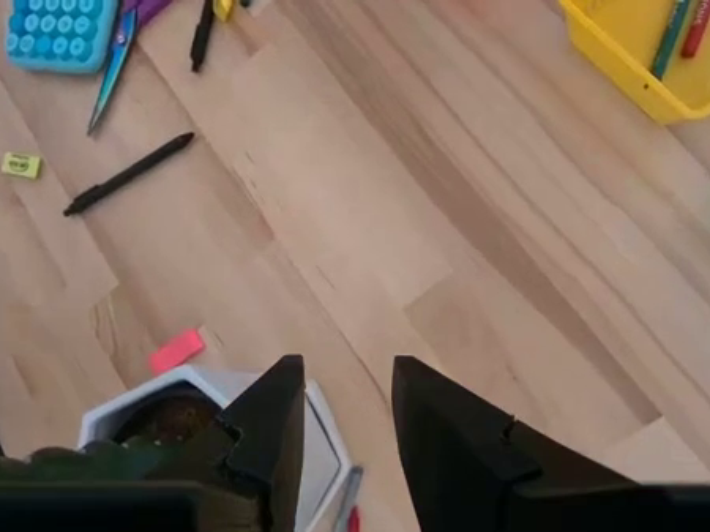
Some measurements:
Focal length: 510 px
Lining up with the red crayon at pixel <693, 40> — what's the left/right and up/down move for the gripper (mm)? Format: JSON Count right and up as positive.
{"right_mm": 237, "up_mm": 90}

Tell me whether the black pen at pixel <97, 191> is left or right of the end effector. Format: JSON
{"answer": "left"}

